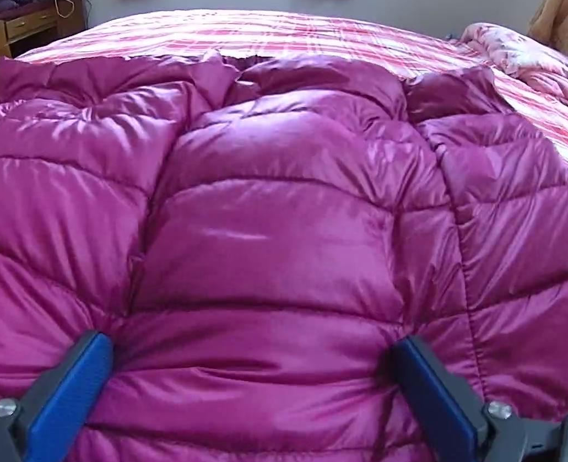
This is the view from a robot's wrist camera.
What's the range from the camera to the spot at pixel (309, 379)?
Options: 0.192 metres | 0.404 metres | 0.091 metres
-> 0.091 metres
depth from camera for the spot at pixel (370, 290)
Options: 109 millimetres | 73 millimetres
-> 109 millimetres
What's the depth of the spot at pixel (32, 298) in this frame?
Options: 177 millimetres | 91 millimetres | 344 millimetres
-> 91 millimetres
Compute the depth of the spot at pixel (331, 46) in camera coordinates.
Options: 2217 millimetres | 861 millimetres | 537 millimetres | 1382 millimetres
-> 537 millimetres
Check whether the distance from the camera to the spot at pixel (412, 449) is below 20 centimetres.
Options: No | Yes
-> Yes
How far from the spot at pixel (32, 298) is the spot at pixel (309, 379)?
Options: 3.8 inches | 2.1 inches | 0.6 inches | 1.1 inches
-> 3.8 inches
